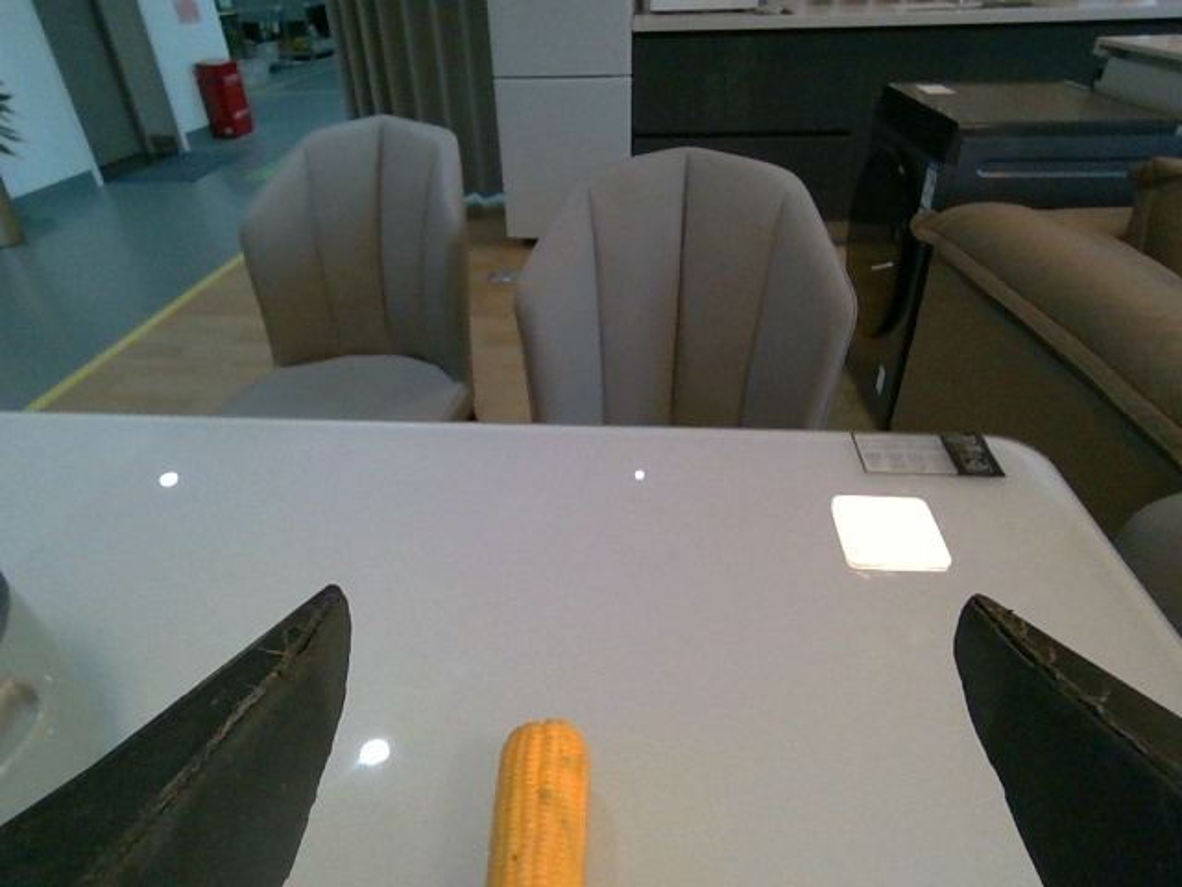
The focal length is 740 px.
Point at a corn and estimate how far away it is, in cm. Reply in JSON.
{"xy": [540, 814], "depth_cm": 37.0}
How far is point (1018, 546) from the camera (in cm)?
64.1
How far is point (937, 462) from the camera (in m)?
0.75
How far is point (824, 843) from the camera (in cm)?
41.3
